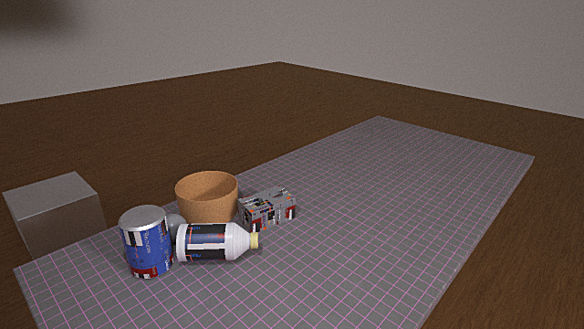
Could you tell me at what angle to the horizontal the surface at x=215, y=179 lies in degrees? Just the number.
87
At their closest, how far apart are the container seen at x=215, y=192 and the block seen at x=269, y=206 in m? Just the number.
0.011
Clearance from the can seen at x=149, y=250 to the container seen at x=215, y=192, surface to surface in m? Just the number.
0.083
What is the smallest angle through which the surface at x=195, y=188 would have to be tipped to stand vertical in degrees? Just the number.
4
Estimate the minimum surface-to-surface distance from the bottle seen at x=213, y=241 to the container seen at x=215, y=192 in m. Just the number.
0.050
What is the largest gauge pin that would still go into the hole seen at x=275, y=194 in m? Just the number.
0.031
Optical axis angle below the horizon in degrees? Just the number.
27
